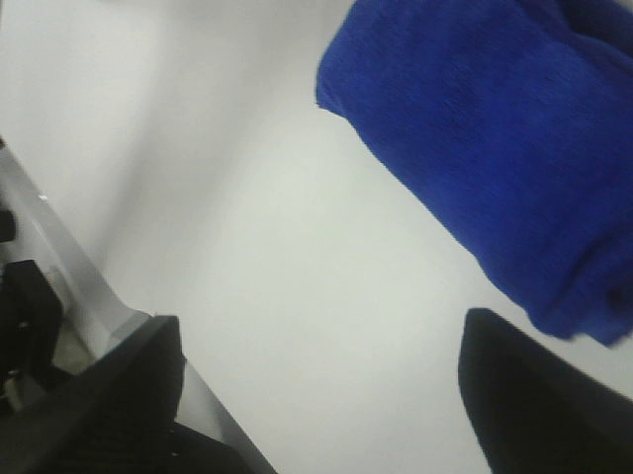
- For this image, determine the depth of point (320, 320). Use inches.
- 12 inches
- How far into the scene is point (130, 34), counting from the camera (inches)?
- 15 inches
- Which is nearest the camera out of point (237, 27) and point (152, 112)?
- Point (237, 27)
- From the camera, how far is point (596, 396) (inches)?
- 3 inches
- Give the depth of point (260, 157) relative to the camera. Use inches.
- 12 inches
- Tell me the distance from the viewpoint to point (191, 323). Use inches.
- 15 inches
